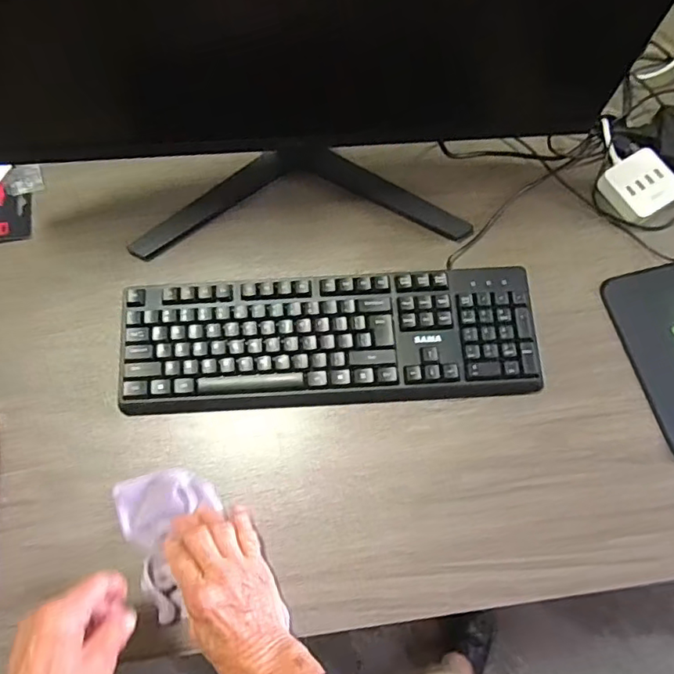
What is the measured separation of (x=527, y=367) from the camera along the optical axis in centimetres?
55.7

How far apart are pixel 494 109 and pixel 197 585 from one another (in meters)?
0.593

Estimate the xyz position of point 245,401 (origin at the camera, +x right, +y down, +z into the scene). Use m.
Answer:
(-0.094, 0.067, 0.557)

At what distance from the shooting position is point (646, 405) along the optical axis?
0.569 meters

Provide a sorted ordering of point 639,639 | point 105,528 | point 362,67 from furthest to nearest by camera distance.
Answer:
point 639,639
point 362,67
point 105,528

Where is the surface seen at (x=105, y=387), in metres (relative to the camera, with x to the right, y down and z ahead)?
(-0.246, 0.053, 0.572)

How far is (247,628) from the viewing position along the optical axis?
17.60 inches

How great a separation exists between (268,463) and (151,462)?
0.117 metres

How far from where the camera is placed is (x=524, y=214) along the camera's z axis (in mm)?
631

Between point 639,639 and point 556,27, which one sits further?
point 639,639

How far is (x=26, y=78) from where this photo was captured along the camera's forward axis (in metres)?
0.592

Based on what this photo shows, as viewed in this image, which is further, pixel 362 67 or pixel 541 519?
pixel 362 67

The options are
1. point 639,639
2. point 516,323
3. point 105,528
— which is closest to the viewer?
point 105,528

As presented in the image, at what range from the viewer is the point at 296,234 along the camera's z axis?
63.9cm

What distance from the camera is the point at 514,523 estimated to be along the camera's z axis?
52.7 cm

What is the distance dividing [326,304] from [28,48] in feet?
1.418

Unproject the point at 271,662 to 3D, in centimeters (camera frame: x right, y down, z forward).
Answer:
(-5.3, 26.4, 43.8)

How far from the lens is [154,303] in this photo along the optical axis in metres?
0.576

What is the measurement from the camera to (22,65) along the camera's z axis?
0.587 m

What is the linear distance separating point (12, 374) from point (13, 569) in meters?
0.199

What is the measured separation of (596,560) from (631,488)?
80 millimetres

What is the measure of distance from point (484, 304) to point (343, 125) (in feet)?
1.081

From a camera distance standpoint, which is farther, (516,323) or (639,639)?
(639,639)
